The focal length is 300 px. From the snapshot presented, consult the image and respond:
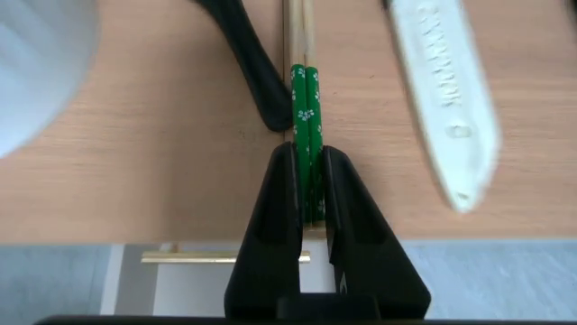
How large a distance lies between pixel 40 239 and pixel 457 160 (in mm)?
240

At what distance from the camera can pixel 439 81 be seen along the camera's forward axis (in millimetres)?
190

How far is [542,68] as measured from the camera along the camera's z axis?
0.697 feet

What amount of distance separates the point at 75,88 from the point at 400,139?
0.662ft

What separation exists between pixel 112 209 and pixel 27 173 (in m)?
0.052

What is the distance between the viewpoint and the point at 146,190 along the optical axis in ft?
0.546

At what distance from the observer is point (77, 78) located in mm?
179

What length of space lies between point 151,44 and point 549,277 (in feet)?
4.018

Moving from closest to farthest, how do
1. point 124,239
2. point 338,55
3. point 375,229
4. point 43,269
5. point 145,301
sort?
1. point 375,229
2. point 124,239
3. point 338,55
4. point 145,301
5. point 43,269

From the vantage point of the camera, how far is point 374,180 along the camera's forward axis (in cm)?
17.3

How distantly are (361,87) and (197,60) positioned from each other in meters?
0.110

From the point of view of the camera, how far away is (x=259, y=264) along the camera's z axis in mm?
79

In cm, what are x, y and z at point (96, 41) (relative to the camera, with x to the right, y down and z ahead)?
(-12.3, -7.8, 19.0)

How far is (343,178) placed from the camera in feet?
0.375

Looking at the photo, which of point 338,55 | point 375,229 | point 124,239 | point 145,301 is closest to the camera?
point 375,229

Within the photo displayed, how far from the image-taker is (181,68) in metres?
0.192

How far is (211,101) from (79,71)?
3.23 inches

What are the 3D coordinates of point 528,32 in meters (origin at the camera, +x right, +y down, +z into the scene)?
(0.185, -0.099, 0.224)

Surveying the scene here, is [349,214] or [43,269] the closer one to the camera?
[349,214]

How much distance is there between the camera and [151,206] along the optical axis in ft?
0.539

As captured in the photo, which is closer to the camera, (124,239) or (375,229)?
(375,229)

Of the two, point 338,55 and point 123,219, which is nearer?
point 123,219

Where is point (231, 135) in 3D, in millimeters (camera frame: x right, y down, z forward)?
(-34, -16, 179)
